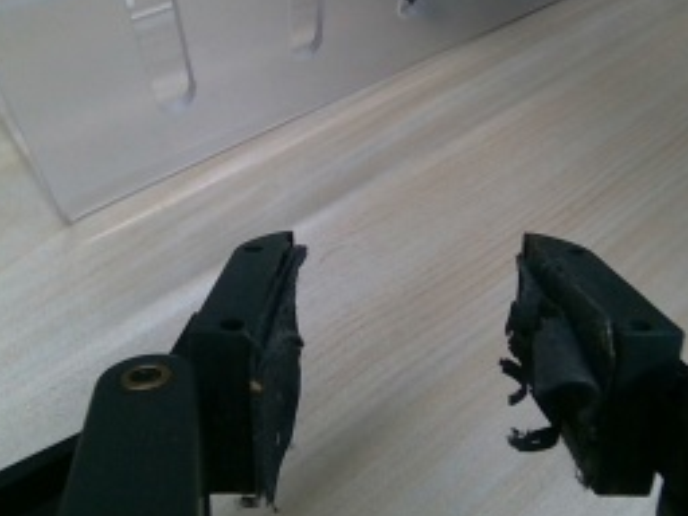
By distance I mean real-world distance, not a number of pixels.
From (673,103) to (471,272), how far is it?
4.76 inches

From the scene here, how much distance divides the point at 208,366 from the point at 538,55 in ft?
0.646

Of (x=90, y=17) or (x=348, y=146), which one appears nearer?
(x=90, y=17)

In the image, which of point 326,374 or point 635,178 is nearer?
point 326,374

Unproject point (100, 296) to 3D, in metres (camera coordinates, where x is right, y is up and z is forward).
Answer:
(-0.062, -0.010, 0.152)

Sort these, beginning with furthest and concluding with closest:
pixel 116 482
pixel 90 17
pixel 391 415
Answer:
pixel 391 415 → pixel 90 17 → pixel 116 482

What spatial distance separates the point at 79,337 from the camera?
14.6 cm

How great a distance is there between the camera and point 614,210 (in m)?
0.190

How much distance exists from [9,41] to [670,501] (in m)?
0.129

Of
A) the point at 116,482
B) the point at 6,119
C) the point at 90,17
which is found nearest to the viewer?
the point at 116,482

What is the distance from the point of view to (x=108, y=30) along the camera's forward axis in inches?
4.65

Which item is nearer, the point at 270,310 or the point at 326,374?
the point at 270,310

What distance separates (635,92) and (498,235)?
95mm

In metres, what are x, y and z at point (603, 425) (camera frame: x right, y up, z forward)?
(0.034, -0.022, 0.076)

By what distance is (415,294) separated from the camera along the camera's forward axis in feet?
0.540

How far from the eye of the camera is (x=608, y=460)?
0.253 ft

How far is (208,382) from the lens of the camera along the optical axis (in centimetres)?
7.6

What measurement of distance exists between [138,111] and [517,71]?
141 millimetres

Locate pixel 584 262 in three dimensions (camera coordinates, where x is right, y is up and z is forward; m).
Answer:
(0.038, -0.001, 0.091)

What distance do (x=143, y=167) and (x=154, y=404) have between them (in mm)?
105

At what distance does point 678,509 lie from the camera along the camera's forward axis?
0.070m

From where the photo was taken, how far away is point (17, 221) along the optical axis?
15.9cm

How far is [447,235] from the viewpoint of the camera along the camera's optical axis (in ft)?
0.577
